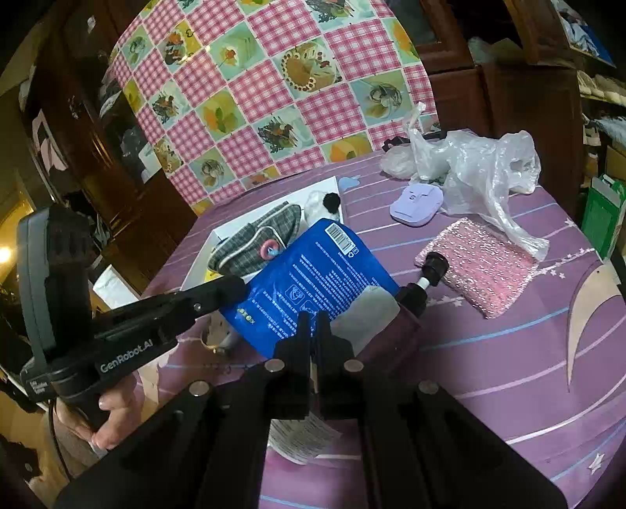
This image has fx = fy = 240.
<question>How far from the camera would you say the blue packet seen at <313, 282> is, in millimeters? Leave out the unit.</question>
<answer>174</answer>
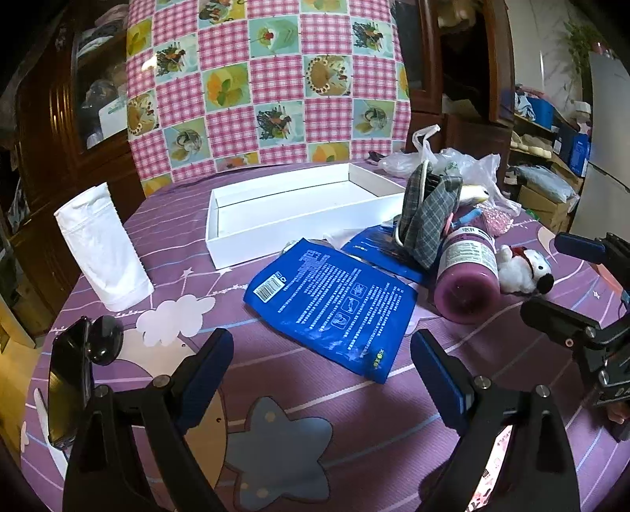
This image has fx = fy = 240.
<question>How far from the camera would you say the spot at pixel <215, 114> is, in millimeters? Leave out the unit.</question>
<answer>473</answer>
